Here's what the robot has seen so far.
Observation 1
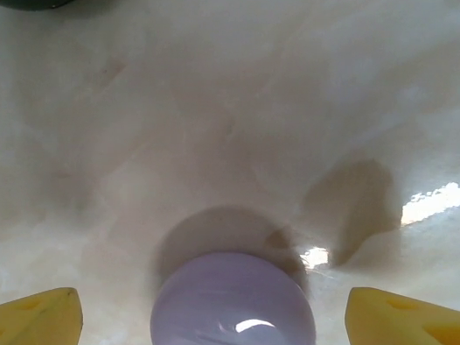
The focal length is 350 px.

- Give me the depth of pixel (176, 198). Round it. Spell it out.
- Ten centimetres.
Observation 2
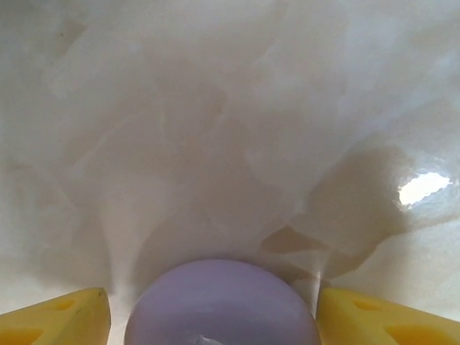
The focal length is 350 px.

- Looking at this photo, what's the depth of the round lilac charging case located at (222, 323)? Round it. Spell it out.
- Eight centimetres.
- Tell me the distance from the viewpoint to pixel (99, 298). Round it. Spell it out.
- Eight centimetres.
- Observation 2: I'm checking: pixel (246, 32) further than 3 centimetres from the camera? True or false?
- True.
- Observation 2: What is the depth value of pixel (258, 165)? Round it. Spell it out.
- Eight centimetres.
